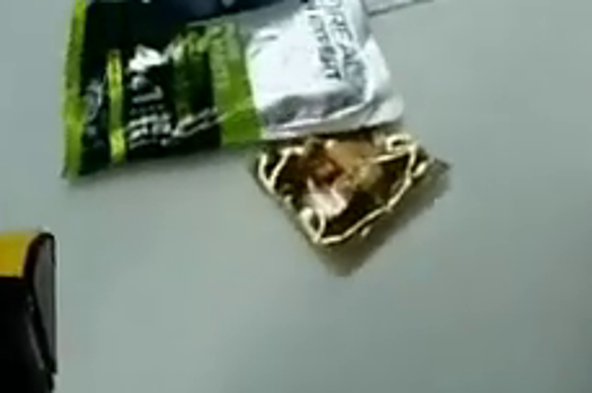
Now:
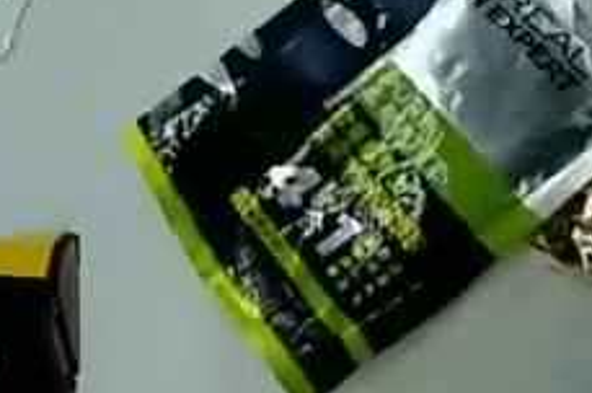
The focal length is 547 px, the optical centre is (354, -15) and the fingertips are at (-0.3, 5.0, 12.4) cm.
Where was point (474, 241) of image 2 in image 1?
[217, 134]
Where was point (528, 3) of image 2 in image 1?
[342, 23]
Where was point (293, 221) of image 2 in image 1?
[131, 77]
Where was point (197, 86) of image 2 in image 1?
out of view
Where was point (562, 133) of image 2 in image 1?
[309, 102]
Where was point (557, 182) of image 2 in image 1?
[285, 127]
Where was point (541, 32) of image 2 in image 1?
[338, 41]
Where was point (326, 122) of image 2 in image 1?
[181, 34]
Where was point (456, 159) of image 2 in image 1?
[236, 85]
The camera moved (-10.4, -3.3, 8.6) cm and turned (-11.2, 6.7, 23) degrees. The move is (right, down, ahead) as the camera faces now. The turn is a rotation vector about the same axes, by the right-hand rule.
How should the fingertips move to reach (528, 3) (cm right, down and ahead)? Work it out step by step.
Match in image 1: (342, 23)
Lens distortion: small
Corrected for the turn = (342, 23) rotated by (11.2, -6.7, -23) degrees = (274, -67)
Parallax in x = 274 - 528 = -254 px
Pixels from centre = 274 - 354 = -80 px
Depth = (focal length * move right - pixels from centre * move ahead) / parallax = (547 * (-10.4) - (-80) * 8.6) / (-254) = (-5688.8 - (-688)) / (-254) = -5000.8 / (-254) = 19.7 cm
Right of the camera ~ 6.5 cm
Down from the camera ~ 0.7 cm
From the fingertips = (right, down, depth) - fingertips = (6.5, 0.7, 19.7) - (-0.3, 5.0, 12.4) = (6.8, -4.3, 7.3) cm
Is that point where the fingertips would close? no
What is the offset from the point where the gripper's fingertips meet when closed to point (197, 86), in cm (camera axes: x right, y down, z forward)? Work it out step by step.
Match in image 1: out of view, so can't triangulate
Estimated depth ~ 19.3 cm
Right of the camera ~ -5.8 cm
Down from the camera ~ 3.7 cm
From the fingertips = (right, down, depth) - fingertips = (-5.8, 3.7, 19.3) - (-0.3, 5.0, 12.4) = (-5.5, -1.3, 6.9) cm
Is that point where the fingertips would close? no
